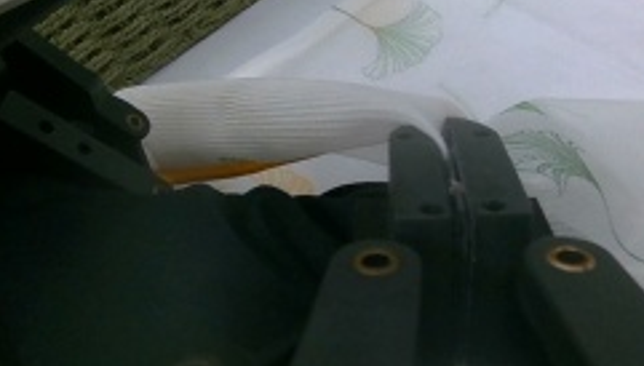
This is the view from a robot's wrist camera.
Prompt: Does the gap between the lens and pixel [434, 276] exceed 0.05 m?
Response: Yes.

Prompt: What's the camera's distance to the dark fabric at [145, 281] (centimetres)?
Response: 9.9 cm.

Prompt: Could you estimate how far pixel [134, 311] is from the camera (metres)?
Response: 0.096 m.

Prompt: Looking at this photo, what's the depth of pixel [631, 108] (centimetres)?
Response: 23.1 cm.

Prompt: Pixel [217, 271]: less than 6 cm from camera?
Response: No.

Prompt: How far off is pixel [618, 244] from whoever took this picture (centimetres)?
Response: 20.5 cm.

